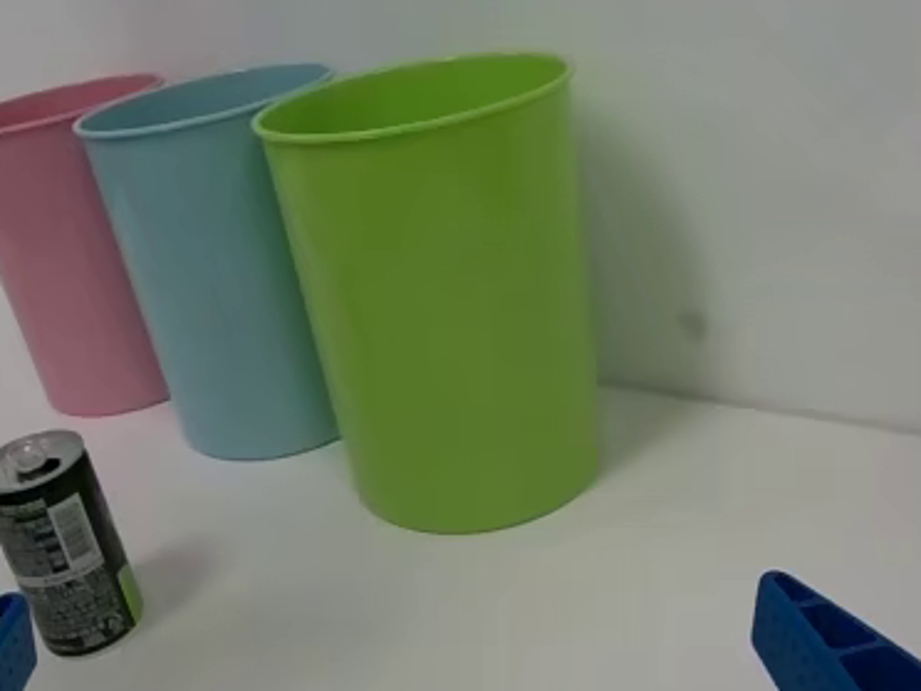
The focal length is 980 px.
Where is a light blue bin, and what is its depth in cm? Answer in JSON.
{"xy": [224, 258], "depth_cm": 56.6}
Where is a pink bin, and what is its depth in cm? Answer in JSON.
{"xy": [58, 243], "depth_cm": 66.2}
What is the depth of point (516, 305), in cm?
46.7
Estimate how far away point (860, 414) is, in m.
0.544
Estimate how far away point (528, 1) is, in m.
0.549
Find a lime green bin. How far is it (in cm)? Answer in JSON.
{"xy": [449, 291], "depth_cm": 45.7}
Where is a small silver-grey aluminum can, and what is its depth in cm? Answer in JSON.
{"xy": [63, 541], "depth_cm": 45.8}
